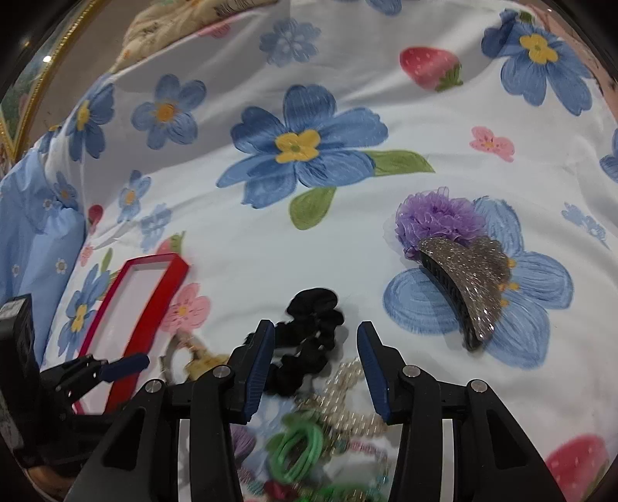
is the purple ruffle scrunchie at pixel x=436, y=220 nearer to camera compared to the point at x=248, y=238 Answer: yes
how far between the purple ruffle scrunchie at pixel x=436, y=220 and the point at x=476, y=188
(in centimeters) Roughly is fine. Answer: Approximately 10 cm.
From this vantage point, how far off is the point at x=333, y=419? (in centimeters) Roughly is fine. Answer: Depth: 13 cm.
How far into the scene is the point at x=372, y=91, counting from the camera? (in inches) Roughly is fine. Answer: Maybe 12 in.
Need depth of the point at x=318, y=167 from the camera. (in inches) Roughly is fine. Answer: It's about 12 in away.
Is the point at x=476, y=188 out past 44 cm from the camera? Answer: no
